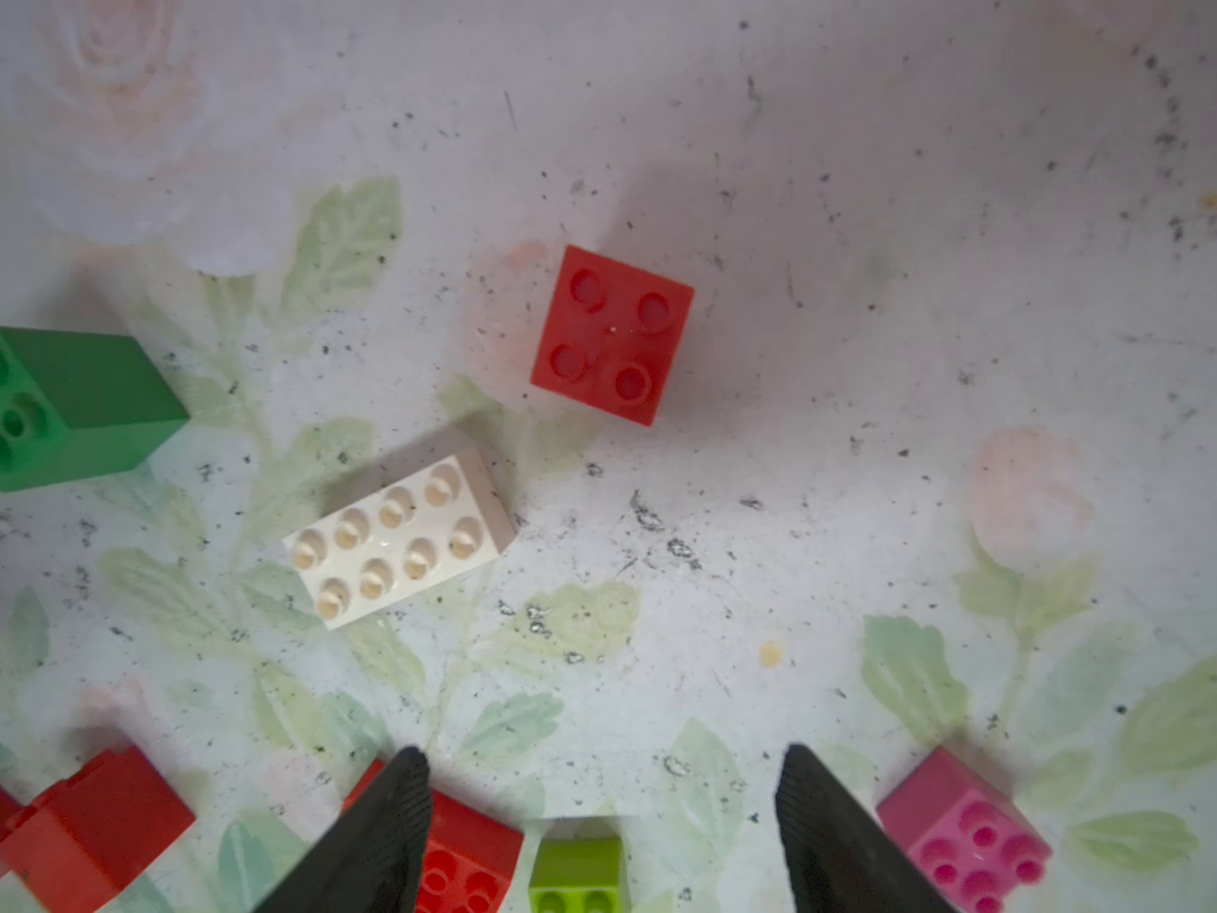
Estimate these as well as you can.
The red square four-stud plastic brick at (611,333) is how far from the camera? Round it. 12 centimetres.
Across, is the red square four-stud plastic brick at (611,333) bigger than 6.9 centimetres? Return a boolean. False
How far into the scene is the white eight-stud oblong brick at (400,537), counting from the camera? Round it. 16 centimetres.
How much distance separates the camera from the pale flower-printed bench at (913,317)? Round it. 15 centimetres.
